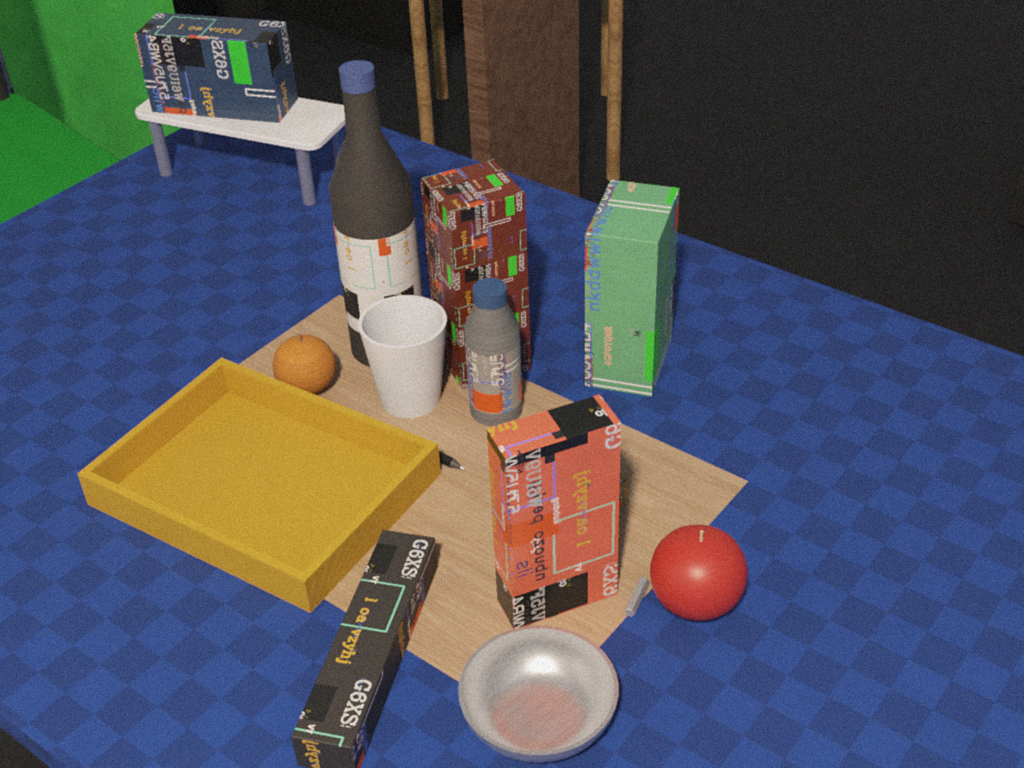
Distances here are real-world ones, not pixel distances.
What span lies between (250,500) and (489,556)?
222mm

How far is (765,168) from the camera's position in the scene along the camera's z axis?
108.69 inches

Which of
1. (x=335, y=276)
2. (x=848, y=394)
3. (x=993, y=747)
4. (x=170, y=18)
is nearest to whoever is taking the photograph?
(x=993, y=747)

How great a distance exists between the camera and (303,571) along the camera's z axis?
104.2cm

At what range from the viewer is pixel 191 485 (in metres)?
1.174

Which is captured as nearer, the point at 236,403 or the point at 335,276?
the point at 236,403

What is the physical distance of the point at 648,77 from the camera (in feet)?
10.181

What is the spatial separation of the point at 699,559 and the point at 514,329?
28.8 centimetres

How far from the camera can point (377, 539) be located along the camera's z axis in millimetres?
1115

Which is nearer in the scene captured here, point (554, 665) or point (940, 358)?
point (554, 665)

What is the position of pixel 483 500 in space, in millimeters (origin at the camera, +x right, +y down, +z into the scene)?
(-25, 101, 1150)

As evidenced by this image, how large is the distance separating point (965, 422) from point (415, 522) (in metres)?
0.510

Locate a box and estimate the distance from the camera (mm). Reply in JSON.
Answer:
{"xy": [555, 509], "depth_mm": 972}

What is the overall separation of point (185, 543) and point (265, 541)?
0.216ft

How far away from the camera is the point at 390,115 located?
300.1cm

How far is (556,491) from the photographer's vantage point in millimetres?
961

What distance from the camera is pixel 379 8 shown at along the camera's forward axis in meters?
3.211

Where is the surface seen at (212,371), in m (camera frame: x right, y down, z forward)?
(-0.282, -0.012, 1.245)
